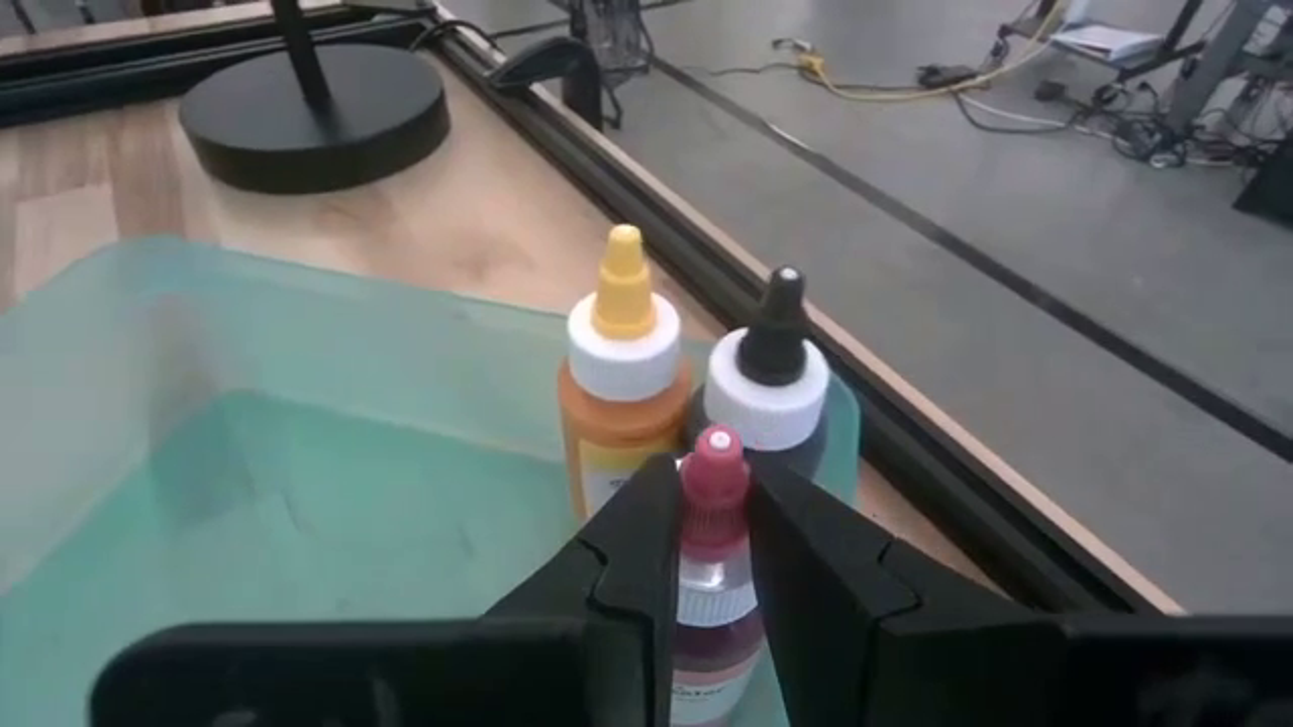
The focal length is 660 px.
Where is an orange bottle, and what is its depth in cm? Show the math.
Pixel: (627, 374)
Endpoints: (558, 378), (684, 361)
Span in pixels = √((684 - 558)² + (378 - 361)²) = 127 px
Actual span ≈ 3.2 cm
Distance = focal length × actual span / span in pixels = 660 × 3.2 / 127 = 16.6 cm
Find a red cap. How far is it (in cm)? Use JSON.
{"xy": [716, 473], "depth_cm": 10.1}
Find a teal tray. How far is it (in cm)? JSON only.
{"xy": [279, 433], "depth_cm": 25.0}
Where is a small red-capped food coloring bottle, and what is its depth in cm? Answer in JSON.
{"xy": [720, 627], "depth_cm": 11.9}
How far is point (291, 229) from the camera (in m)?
0.35
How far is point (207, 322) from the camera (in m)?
0.24
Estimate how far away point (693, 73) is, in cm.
247.9
